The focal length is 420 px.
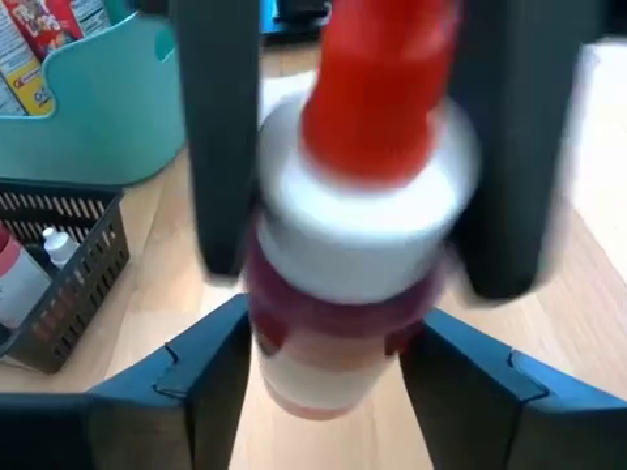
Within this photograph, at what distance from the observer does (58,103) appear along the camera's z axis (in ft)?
0.851

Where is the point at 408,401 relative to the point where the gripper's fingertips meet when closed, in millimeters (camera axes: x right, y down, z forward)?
(42, 58, 91)

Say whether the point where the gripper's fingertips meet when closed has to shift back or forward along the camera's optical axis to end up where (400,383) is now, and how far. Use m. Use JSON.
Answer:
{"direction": "forward", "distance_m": 0.097}

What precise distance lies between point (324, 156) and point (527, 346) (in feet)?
0.682

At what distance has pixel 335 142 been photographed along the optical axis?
45 mm

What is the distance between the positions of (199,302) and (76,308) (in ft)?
0.222

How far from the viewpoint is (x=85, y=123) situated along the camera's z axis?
0.275m

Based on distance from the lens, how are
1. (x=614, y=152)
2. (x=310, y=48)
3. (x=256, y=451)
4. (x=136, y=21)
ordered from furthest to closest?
(x=310, y=48) > (x=614, y=152) > (x=136, y=21) > (x=256, y=451)

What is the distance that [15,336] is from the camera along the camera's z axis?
18.1 cm

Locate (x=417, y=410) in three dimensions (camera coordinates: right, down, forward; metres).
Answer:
(0.022, 0.038, 0.093)

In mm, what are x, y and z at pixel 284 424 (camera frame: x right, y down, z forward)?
(-14, 90, 197)

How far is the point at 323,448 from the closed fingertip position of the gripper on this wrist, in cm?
11.0

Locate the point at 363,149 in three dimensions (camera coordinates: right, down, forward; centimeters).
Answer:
(0.5, -0.9, 4.4)

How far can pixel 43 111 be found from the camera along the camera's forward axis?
0.366m

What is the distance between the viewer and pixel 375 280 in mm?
55

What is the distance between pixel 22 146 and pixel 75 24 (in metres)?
0.129

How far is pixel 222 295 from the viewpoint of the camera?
0.251 m

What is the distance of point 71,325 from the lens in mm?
223

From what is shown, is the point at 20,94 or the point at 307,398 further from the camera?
the point at 20,94

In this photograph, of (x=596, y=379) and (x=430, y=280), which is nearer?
(x=430, y=280)

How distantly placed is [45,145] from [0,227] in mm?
118

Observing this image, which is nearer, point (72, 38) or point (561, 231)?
point (561, 231)

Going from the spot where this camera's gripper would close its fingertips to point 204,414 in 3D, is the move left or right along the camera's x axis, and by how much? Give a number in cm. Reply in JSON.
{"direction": "left", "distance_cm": 1.9}

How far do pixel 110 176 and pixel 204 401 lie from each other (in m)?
0.298

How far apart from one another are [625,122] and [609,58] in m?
0.104

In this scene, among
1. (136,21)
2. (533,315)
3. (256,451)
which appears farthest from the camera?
(136,21)

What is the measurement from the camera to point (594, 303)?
22.9 centimetres
